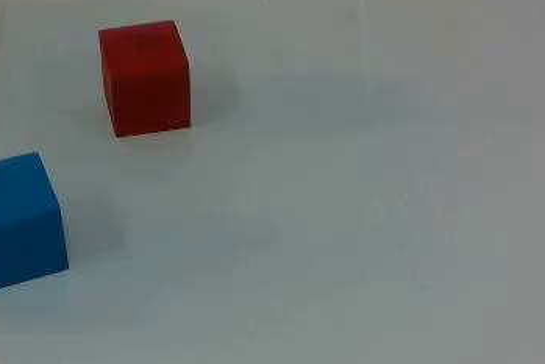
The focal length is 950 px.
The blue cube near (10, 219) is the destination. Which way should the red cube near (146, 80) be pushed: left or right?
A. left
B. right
A. left
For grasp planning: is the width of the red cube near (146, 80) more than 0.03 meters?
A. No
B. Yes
B. Yes
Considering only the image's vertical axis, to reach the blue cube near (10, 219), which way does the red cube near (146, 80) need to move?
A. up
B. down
B. down
